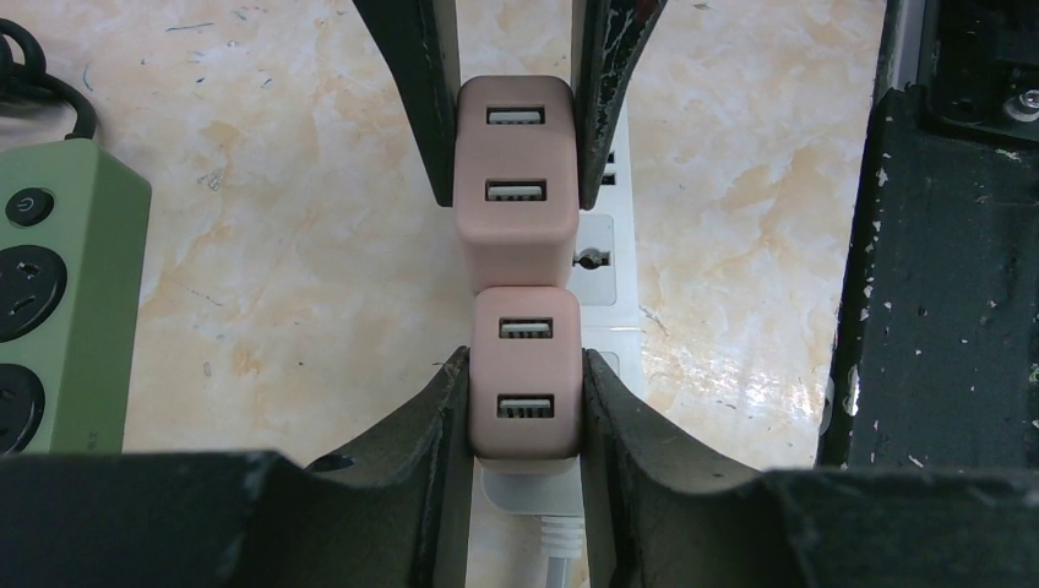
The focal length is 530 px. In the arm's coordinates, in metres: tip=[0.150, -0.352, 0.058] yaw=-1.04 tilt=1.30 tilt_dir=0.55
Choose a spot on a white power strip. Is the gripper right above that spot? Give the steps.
White power strip: at (604, 287)
Going straight down, the gripper lands at: (528, 362)
Offset right in the picture ≈ 0.024 m
Offset up in the picture ≈ 0.030 m
Picture right, in the arm's axes = (cos(yaw), sin(yaw)) = (cos(-1.04), sin(-1.04)) = (0.506, -0.862)
Picture up, in the arm's axes = (-sin(yaw), cos(yaw)) = (0.862, 0.506)
Move = offset right × picture right + offset up × picture up = 0.024 × (0.506, -0.862) + 0.030 × (0.862, 0.506) = (0.038, -0.006) m
Goal = tip + move = (0.150, -0.352) + (0.038, -0.006) = (0.188, -0.358) m
Length of the move = √(0.038² + (-0.006)²) = 0.038 m
Lined up (within 0.02 m)? 0.038 ≥ 0.02, so no
